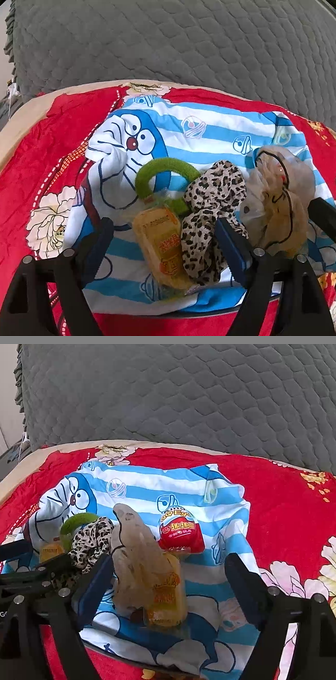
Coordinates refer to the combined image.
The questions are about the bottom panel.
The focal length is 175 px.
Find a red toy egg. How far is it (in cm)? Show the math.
Position in the image: (180, 532)
Endpoints: (158, 530), (200, 528)
Apparent size = sqrt((200 - 158)^2 + (530 - 528)^2) = 42 px
Real size: about 4.9 cm
Depth = focal length * real size / apparent size = 175 * 4.9 / 42 = 20.4 cm
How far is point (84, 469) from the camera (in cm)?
29.0
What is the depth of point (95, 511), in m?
0.279
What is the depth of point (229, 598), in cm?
14.9
